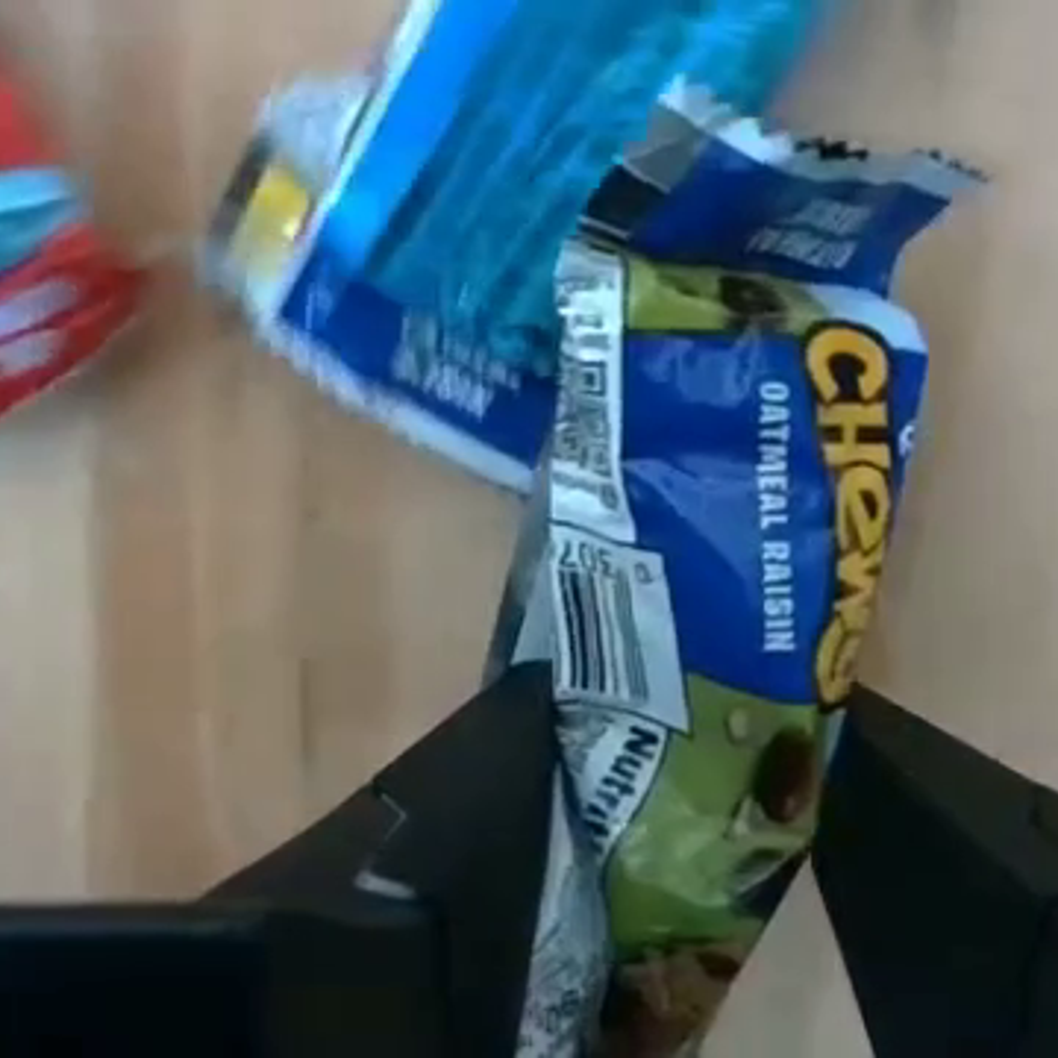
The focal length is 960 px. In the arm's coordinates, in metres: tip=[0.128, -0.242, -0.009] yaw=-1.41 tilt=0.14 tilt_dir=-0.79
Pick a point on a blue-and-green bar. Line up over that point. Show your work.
Blue-and-green bar: pixel (768, 530)
Where the gripper would land: (672, 705)
Error right in the picture ≈ 0.002 m
Error up in the picture ≈ 0.028 m
Picture right, in the arm's axes = (cos(yaw), sin(yaw)) = (cos(-1.41), sin(-1.41)) = (0.160, -0.987)
Picture up, in the arm's axes = (-sin(yaw), cos(yaw)) = (0.987, 0.160)
Move = error right · picture right + error up · picture up = 0.002 · (0.160, -0.987) + 0.028 · (0.987, 0.160) = (0.028, 0.003) m
Goal = tip + move = (0.128, -0.242) + (0.028, 0.003) = (0.156, -0.239) m
Length of the move = √(0.028² + 0.003²) = 0.028 m
Lined up before the move (within 0.02 m)? 0.028 ≥ 0.02, so no
